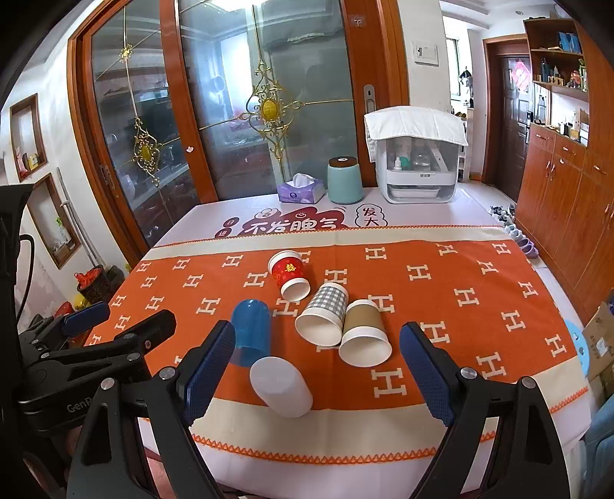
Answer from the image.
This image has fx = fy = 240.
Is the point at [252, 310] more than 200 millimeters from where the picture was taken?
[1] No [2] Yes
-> [2] Yes
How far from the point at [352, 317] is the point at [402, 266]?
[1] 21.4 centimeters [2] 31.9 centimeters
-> [1] 21.4 centimeters
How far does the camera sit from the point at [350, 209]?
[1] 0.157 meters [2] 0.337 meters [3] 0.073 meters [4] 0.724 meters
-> [4] 0.724 meters
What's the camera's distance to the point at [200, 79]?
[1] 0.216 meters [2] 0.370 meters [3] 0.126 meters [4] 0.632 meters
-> [4] 0.632 meters
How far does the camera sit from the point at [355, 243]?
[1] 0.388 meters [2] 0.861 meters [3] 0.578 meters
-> [3] 0.578 meters
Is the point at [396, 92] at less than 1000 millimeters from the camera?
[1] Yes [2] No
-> [1] Yes
